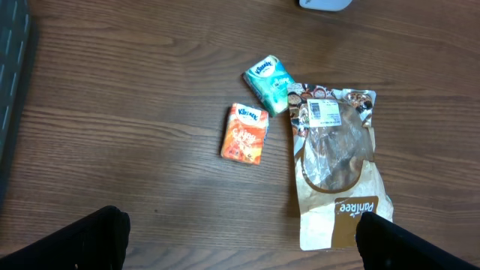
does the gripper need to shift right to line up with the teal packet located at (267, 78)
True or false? true
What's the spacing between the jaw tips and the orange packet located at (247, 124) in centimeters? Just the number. 23.0
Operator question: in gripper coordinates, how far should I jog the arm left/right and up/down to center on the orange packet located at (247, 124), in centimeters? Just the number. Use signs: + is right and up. [0.9, -5.6]
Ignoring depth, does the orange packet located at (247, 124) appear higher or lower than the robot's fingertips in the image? higher
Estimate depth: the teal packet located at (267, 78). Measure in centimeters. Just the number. 33.8
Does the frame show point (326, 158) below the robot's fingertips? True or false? false
